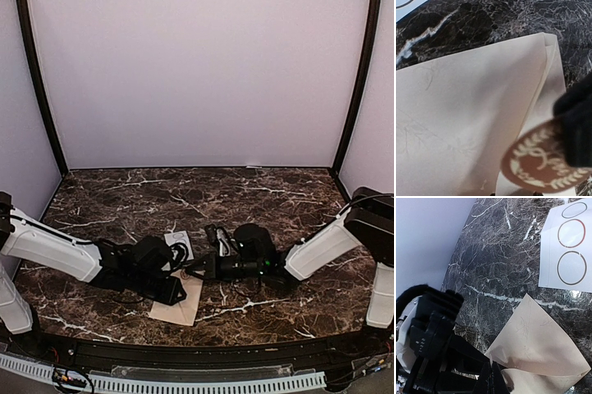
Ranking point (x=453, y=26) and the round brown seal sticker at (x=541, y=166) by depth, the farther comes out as point (x=453, y=26).
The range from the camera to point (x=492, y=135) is 9.5cm.
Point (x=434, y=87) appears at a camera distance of 8.9cm.
